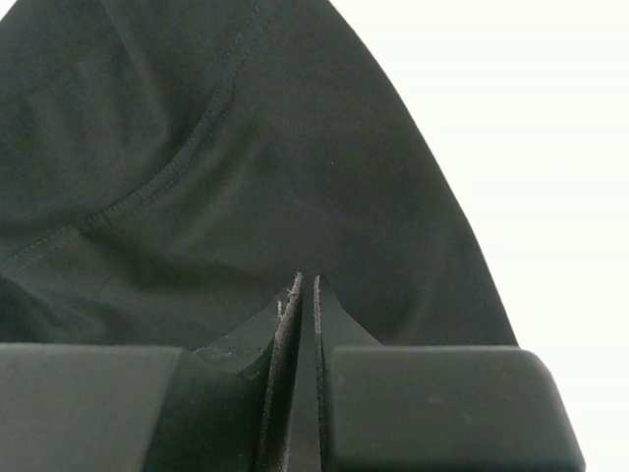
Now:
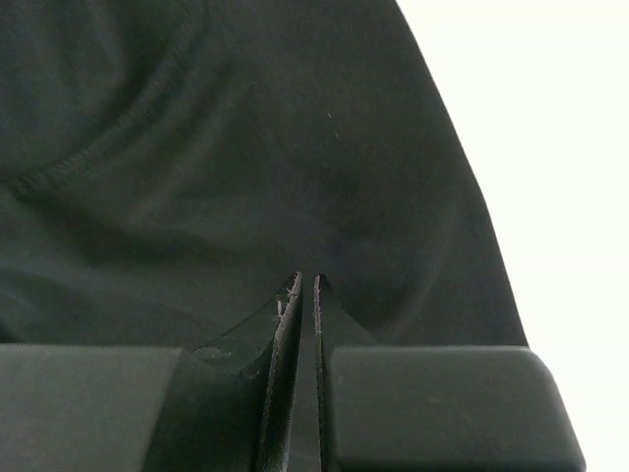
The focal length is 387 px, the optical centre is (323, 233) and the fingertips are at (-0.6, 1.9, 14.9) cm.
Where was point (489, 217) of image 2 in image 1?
[477, 243]
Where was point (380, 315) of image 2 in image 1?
[384, 328]
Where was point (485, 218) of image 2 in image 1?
[473, 244]
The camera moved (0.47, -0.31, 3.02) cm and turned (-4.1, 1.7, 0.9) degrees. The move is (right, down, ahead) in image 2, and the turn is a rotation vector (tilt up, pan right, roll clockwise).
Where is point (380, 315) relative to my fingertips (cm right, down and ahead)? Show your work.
Match in image 1: (384, 328)
Lens distortion: small
With the camera's turn undone = (384, 328) rotated by (4.1, -1.7, -0.9) degrees = (373, 298)
Shift in y = 298 − 315 = -17 px
Pixels from centre = 298 − 233 = 65 px
Depth = (focal length × move down − pixels from centre × move ahead) ÷ shift = (387 × (-0.31) − 65 × 3.02) ÷ (-17) = (-119.97 − 196.3) ÷ (-17) = -316.27 ÷ (-17) = 18.6 cm
Right of the camera = (x − centre x) × depth ÷ focal length = (380 − 323) × 18.6 ÷ 387 = 2.7 cm
Down from the camera = (y − centre y) × depth ÷ focal length = (315 − 233) × 18.6 ÷ 387 = 3.9 cm
From the fingertips = (right, down, depth) − fingertips = (2.7, 3.9, 18.6) − (-0.6, 1.9, 14.9) = (3.3, 2.0, 3.7) cm
Between the fingers? no
